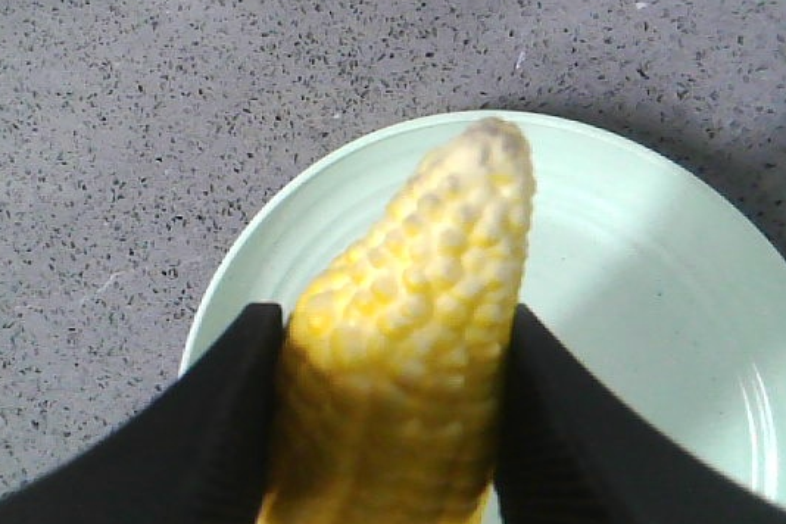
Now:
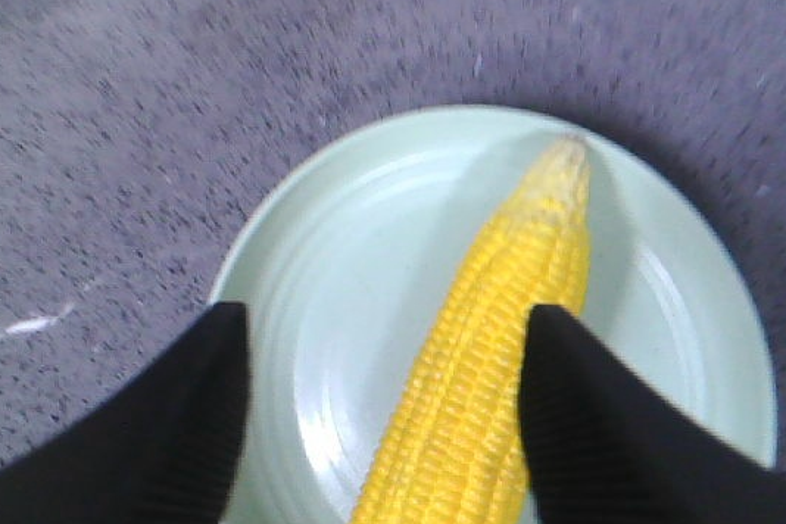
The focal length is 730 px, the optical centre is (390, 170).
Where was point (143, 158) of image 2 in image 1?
[141, 147]
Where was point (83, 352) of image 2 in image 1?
[67, 355]
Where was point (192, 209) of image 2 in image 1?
[190, 207]
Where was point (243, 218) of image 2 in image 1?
[244, 221]
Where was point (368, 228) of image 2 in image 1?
hidden
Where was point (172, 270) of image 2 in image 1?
[165, 272]
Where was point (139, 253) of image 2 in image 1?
[131, 252]
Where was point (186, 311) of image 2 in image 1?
[176, 319]
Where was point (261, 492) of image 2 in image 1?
out of view
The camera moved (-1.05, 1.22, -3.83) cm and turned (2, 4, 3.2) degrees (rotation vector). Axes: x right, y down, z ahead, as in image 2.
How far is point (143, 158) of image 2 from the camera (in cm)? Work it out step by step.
Match in image 1: (141, 147)
Lens distortion: small
Without the rotation = (141, 147) rotated by (-2, -4, -3.2) degrees = (82, 188)
Parallax in x = 82 - 143 = -61 px
Pixels from centre = 82 - 390 = -308 px
Depth = (focal length * move right - pixels from centre * move ahead) / parallax = (730 * (-1.05) - (-308) * (-3.83)) / (-61) = (-766.5 - 1179.64) / (-61) = -1946.14 / (-61) = 31.9 cm
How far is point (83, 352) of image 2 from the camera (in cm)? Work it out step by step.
Match in image 1: (67, 355)
Lens distortion: small
Without the rotation = (67, 355) rotated by (-2, -4, -3.2) degrees = (13, 409)
Parallax in x = 13 - 83 = -70 px
Pixels from centre = 13 - 390 = -377 px
Depth = (focal length * move right - pixels from centre * move ahead) / parallax = (730 * (-1.05) - (-377) * (-3.83)) / (-70) = (-766.5 - 1443.91) / (-70) = -2210.41 / (-70) = 31.6 cm
